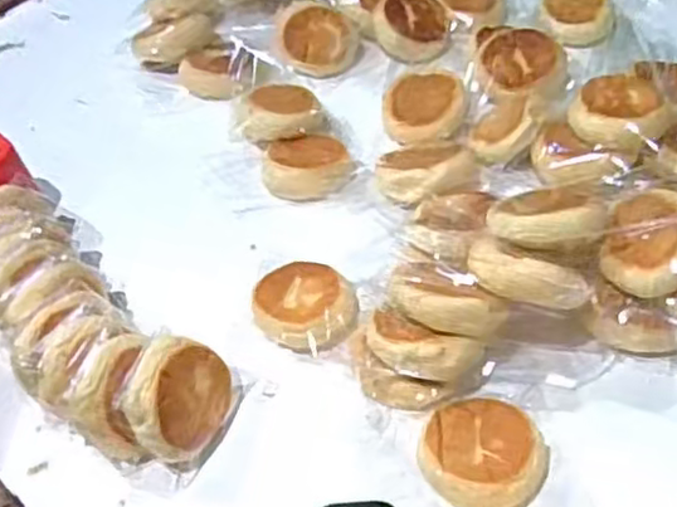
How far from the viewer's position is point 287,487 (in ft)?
2.24

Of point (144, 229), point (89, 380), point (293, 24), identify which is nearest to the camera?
point (89, 380)

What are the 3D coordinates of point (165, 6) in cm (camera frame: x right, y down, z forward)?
(-22.7, -32.4, 103.7)

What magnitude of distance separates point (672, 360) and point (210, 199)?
49.6 cm

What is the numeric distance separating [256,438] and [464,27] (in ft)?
1.99

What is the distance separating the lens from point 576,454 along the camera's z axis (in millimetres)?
674

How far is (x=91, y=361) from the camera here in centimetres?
66.0

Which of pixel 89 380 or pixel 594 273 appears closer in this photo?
pixel 89 380

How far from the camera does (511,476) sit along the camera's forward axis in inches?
24.74

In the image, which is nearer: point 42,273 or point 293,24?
point 42,273

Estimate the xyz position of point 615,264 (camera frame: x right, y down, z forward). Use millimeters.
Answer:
(247, 10, 719)

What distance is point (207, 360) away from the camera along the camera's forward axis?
687 millimetres

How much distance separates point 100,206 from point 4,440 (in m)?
0.28

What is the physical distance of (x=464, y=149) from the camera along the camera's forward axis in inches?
33.62

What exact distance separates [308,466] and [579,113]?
0.44 meters

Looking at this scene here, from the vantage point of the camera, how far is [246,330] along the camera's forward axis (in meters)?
0.77

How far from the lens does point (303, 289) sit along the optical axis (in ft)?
2.51

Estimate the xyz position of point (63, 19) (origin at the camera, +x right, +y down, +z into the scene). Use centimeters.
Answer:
(-38.0, -32.3, 109.1)

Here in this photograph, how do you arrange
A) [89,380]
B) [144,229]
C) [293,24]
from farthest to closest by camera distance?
[293,24] > [144,229] > [89,380]

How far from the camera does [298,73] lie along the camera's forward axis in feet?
3.25

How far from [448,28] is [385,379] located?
52.8cm

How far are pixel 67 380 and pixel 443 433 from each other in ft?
1.00
